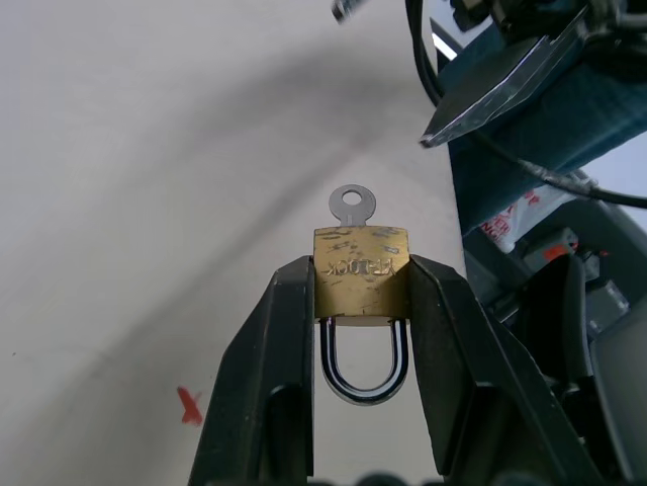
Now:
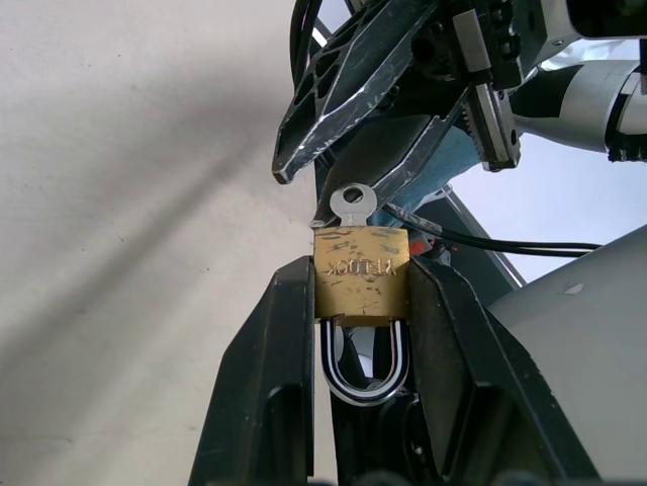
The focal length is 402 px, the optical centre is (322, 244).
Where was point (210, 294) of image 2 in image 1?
hidden
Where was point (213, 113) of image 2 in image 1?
[345, 102]
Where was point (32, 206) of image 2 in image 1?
[211, 173]
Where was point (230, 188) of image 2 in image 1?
[363, 166]
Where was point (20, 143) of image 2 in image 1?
[201, 126]
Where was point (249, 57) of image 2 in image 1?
[374, 52]
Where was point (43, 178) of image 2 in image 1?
[218, 153]
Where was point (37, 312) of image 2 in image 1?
[217, 255]
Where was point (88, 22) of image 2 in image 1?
[244, 33]
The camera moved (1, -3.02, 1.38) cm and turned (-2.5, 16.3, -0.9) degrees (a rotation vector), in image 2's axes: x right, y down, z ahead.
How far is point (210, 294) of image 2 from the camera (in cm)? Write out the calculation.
In image 1: hidden, so can't triangulate
Depth ≈ 21.6 cm
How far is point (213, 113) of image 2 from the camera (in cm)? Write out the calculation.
In image 1: (345, 102)
Lens distortion: small
With the camera's turn undone = (345, 102) rotated by (2.5, -16.3, 0.9) degrees = (231, 78)
Disparity in y = 78 − 113 = -35 px
Pixels from centre = 78 − 244 = -166 px
Depth = (focal length × move down − pixels from centre × move ahead) ÷ disparity = (402 × (-3.02) − (-166) × 1.38) ÷ (-35) = (-1214.04 − (-229.08)) ÷ (-35) = -984.96 ÷ (-35) = 28.1 cm
